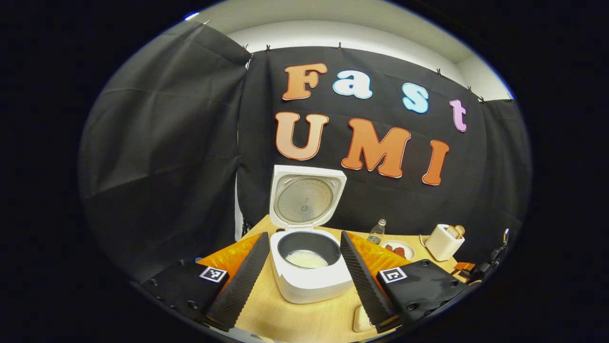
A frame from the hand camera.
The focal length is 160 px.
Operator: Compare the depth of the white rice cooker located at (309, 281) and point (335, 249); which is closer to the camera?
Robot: The white rice cooker located at (309, 281)
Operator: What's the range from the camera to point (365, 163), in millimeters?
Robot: 784 mm
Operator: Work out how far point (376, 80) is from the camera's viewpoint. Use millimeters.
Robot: 666 mm
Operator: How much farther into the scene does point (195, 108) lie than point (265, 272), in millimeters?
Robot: 133 mm
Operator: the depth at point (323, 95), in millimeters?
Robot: 768 mm
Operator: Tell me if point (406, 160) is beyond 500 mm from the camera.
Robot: Yep
